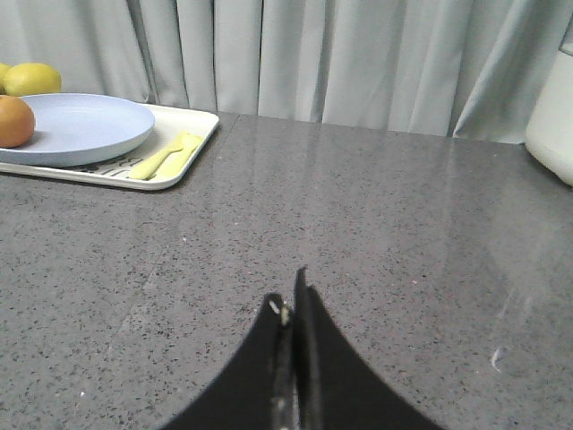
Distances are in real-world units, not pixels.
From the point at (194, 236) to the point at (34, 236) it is 0.138 m.
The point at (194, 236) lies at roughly 0.420 m from the camera.
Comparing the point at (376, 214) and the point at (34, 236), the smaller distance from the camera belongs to the point at (34, 236).
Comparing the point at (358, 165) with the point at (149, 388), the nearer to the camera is the point at (149, 388).
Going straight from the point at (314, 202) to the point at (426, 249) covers 0.134 m.
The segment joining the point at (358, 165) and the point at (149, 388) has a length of 0.423 m.
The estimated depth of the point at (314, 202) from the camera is 0.505 m.
